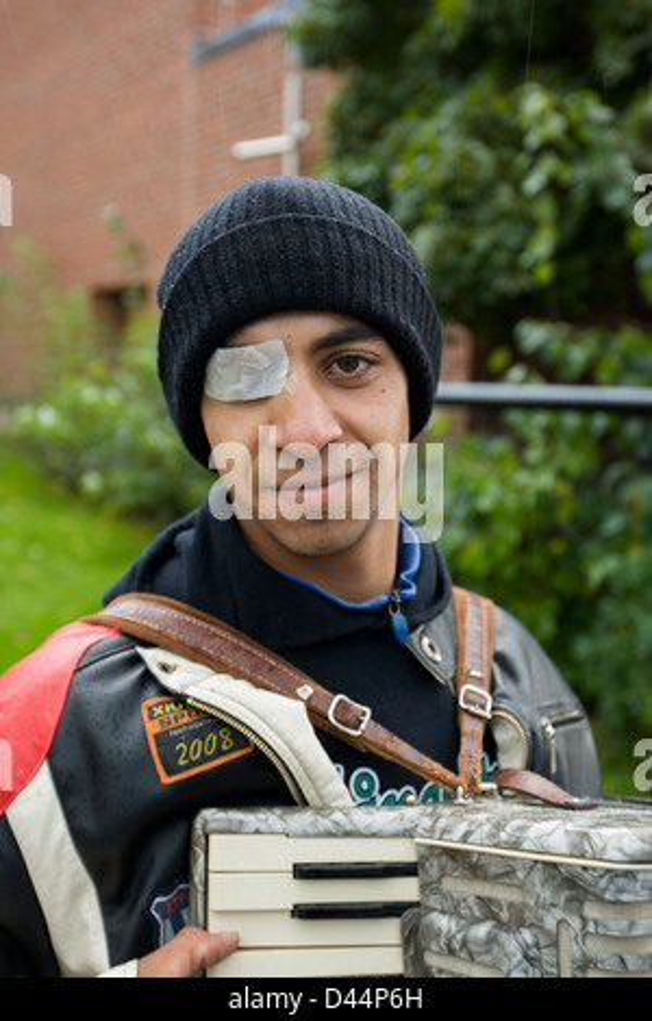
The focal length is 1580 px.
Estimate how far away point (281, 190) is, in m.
1.069
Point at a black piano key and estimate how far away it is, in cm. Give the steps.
Position in the image: (353, 870)
Edges: (292, 872), (416, 870)
Size in pixels = sqrt((416 - 292)**2 + (872 - 870)**2) = 124 px
Physical size ~ 7.8 cm
Distance from the camera = focal length * physical size / size in pixels = 1580 * 7.8 / 124 = 99.4 cm
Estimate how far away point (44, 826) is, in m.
1.002
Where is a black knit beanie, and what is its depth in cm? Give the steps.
Position in the image: (290, 276)
Edges: (159, 303), (420, 268)
Size in pixels = sqrt((420 - 159)**2 + (303 - 268)**2) = 263 px
Physical size ~ 17.8 cm
Distance from the camera = focal length * physical size / size in pixels = 1580 * 17.8 / 263 = 106.9 cm
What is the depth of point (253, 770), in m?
1.045
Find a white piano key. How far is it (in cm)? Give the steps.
Position in the image: (301, 891)
Edges: (209, 891), (418, 889)
Size in pixels = sqrt((418 - 209)**2 + (891 - 889)**2) = 209 px
Physical size ~ 13.2 cm
Distance from the camera = focal length * physical size / size in pixels = 1580 * 13.2 / 209 = 99.8 cm
